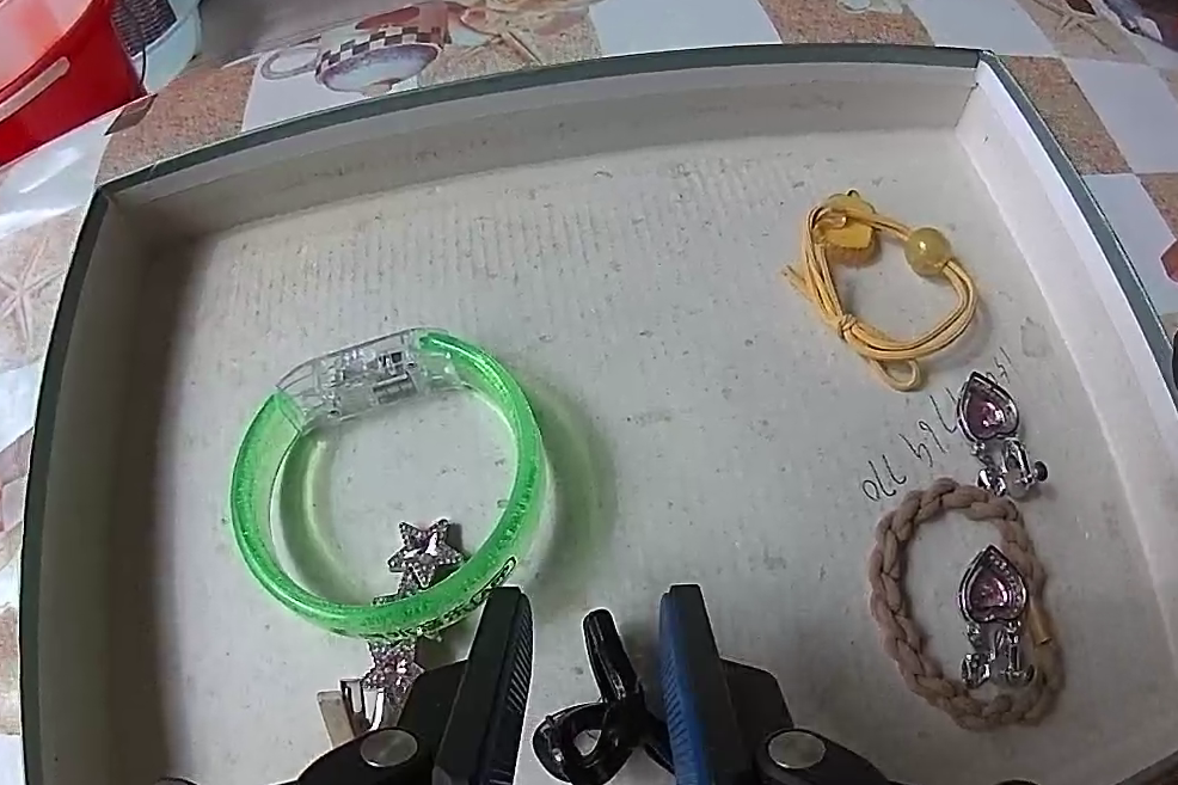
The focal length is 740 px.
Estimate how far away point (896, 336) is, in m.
0.188
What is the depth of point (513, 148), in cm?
21.2
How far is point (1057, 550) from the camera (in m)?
0.163
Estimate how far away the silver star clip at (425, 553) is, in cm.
17.5
